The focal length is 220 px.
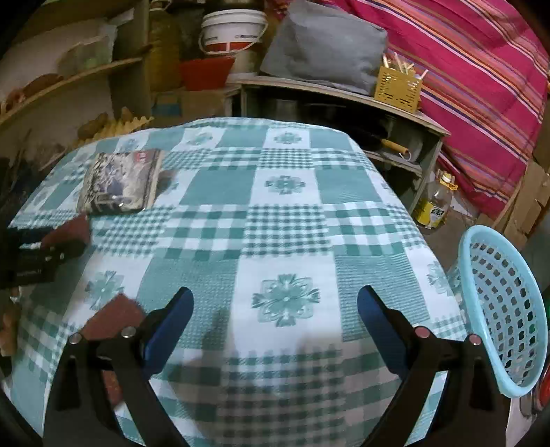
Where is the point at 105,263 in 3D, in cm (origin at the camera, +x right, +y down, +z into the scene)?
(-16.4, 3.8, 15.7)

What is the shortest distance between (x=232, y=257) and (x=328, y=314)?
0.296 ft

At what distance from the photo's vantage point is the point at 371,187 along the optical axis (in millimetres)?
265

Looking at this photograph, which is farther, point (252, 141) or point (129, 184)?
point (252, 141)

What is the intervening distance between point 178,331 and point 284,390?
0.074 meters

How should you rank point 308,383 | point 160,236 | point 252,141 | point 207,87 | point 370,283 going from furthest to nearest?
point 207,87 > point 252,141 > point 160,236 > point 370,283 > point 308,383

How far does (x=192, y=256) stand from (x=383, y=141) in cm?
68.6

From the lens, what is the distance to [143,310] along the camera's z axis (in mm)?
132

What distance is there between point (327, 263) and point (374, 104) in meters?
0.623

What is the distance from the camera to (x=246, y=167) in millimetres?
289

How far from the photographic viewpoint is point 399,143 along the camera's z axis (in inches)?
28.10

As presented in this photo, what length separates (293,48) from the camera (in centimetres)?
62.8

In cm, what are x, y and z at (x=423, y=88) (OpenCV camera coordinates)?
(69.7, -63.5, 67.3)

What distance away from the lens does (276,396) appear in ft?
0.325

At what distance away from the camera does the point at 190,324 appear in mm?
130

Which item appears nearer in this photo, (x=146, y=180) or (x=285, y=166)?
(x=146, y=180)

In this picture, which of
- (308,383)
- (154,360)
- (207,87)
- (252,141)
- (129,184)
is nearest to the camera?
(154,360)

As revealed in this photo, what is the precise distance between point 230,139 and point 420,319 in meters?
0.377

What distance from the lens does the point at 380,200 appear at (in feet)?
0.801

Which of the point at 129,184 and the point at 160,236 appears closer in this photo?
the point at 160,236

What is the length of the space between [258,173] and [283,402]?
25.4 cm

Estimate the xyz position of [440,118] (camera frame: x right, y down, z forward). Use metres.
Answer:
(0.819, -0.524, 0.728)

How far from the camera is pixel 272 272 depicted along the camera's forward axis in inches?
6.62
